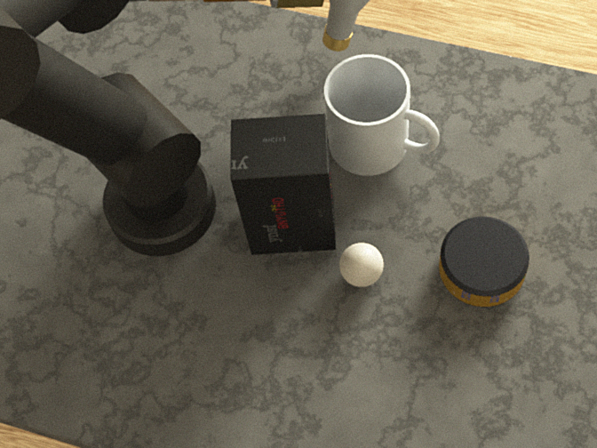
Do you think the surface at <131, 62> or the can @ <483, 261> is closer to the camera? -> the can @ <483, 261>
Tell me the distance from the viewpoint to the box @ <283, 183>. (Unit: centimetres) No need to be exact. Spell it out. -> eighty-five centimetres
For this image, is the ball @ <361, 265> less than 50 centimetres away from the camera? -> no
Is it more than 50 centimetres from the camera to the surface at <246, 145>? -> yes
